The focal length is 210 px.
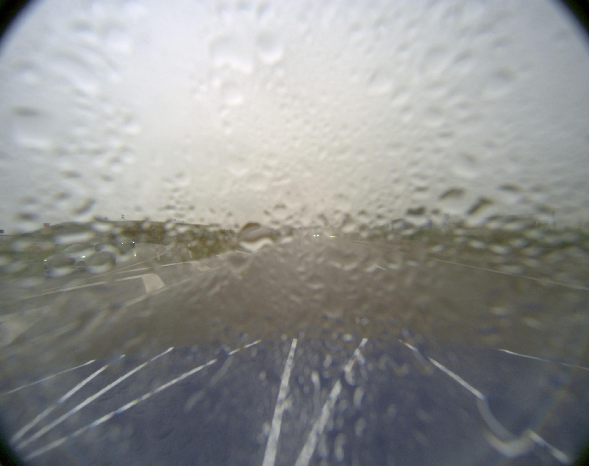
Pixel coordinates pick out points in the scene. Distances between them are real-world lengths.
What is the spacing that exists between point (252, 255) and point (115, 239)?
54.7 m

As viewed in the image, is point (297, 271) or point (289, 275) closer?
point (289, 275)

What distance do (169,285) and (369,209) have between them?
6909mm

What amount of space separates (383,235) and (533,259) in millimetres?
15212

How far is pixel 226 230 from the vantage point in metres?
76.5

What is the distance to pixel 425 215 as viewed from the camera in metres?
32.8

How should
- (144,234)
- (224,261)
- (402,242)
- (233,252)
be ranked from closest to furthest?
1. (224,261)
2. (402,242)
3. (233,252)
4. (144,234)

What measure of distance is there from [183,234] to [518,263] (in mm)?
54129

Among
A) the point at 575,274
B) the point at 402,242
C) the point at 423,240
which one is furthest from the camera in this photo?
the point at 402,242

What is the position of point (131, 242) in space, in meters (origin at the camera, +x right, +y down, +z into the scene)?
(-28.15, 1.16, 35.38)

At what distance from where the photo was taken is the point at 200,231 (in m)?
55.4

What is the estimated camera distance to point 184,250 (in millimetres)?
24409

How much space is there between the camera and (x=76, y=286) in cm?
754

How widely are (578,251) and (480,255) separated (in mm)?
3108

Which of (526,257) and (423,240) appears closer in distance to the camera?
(526,257)

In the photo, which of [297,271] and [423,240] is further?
[423,240]

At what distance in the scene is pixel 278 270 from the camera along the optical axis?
932cm

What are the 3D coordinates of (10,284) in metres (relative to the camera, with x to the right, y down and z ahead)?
(-13.61, 2.33, 9.87)

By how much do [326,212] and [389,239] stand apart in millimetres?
18443

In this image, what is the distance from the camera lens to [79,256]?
1154 centimetres

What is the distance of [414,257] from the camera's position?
42.6ft

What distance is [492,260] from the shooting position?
884 cm

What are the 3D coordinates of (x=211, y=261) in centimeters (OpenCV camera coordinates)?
(-536, 166, 1314)
